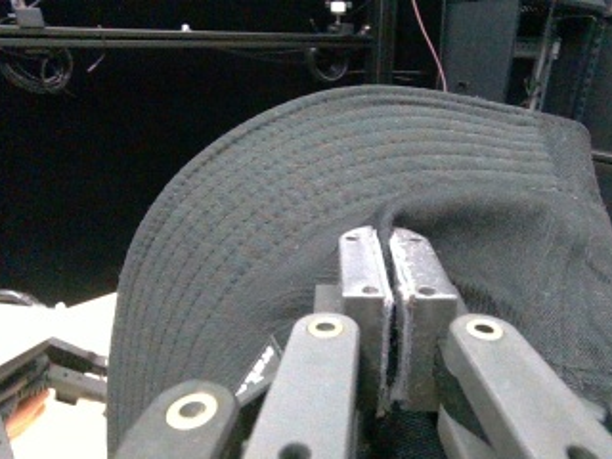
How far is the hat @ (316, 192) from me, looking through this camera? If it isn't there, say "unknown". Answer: 0.132 m
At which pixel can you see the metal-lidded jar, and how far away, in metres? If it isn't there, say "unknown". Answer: unknown
